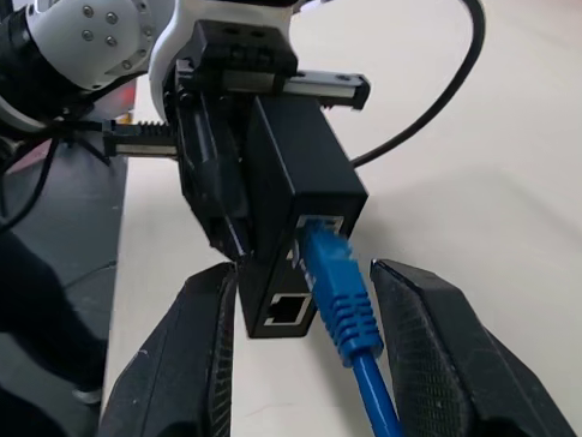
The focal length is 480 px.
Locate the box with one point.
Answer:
(304, 169)

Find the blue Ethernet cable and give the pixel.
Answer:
(363,347)

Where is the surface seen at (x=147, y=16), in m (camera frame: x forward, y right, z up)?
(0.231, -0.071, 0.100)

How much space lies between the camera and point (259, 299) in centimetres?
12.7

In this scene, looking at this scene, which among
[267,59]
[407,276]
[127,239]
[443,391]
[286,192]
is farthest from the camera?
[127,239]

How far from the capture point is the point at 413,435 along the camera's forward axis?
74 mm

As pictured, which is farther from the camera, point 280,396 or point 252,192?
point 280,396

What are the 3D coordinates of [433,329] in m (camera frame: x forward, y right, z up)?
(0.071, 0.021, -0.017)

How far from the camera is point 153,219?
1.078 ft

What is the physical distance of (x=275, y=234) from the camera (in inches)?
4.54

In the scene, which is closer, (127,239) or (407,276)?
(407,276)

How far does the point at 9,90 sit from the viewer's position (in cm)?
23.5

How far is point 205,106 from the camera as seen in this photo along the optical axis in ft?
0.484

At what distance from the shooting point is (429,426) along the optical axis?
2.72 inches

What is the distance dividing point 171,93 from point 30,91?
0.372 feet

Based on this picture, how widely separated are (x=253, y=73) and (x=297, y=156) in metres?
0.055

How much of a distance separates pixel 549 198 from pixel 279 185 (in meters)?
0.209

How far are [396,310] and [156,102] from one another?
0.139m

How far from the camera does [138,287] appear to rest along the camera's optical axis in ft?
0.921
